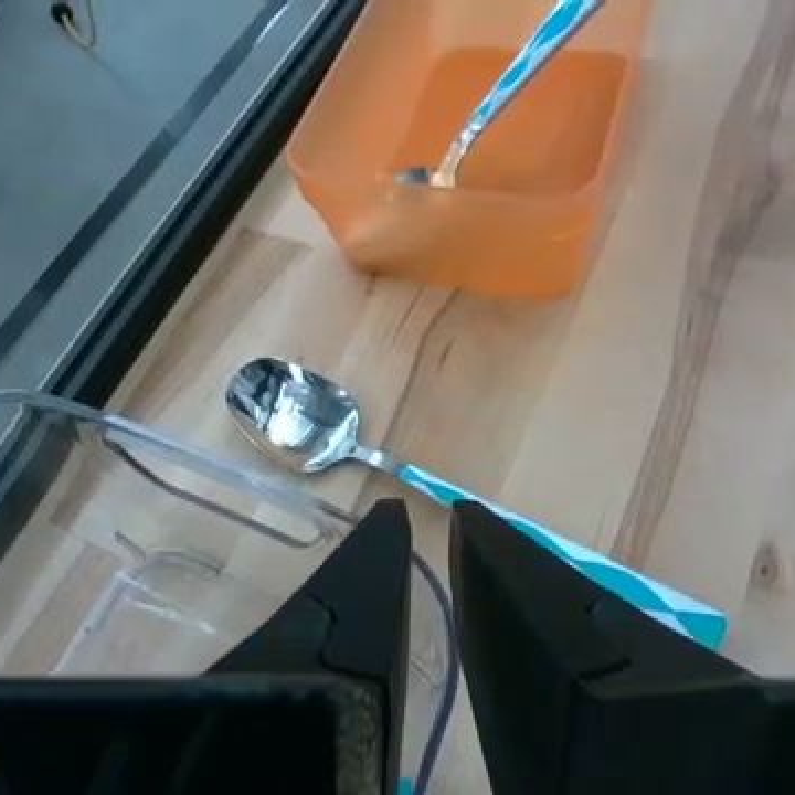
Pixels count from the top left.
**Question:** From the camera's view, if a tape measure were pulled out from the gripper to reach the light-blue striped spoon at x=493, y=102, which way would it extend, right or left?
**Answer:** right

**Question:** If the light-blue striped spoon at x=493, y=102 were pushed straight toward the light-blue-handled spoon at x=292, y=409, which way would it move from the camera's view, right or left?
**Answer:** left

